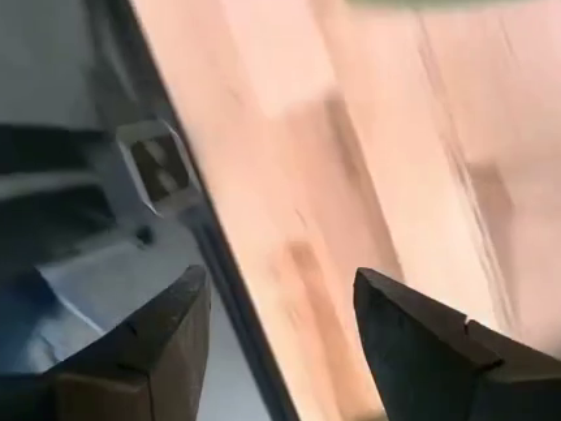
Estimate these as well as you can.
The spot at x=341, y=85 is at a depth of 21.0 centimeters.
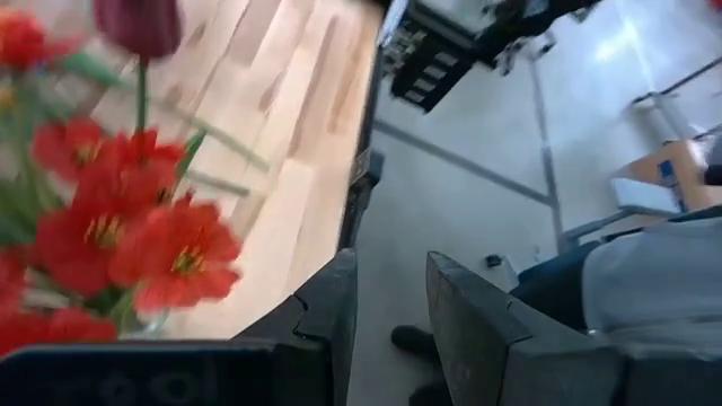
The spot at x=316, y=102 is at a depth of 56.0 centimeters.
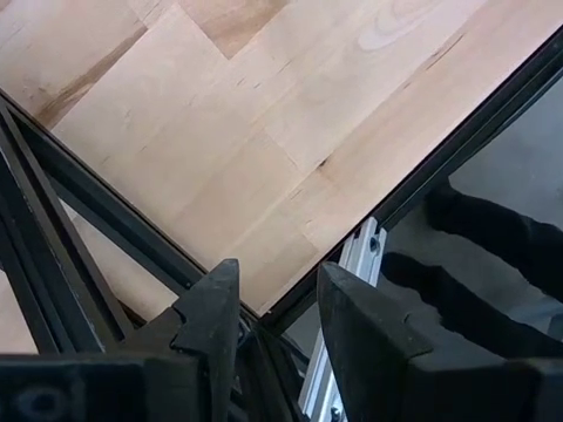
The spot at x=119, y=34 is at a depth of 20.9 centimeters.
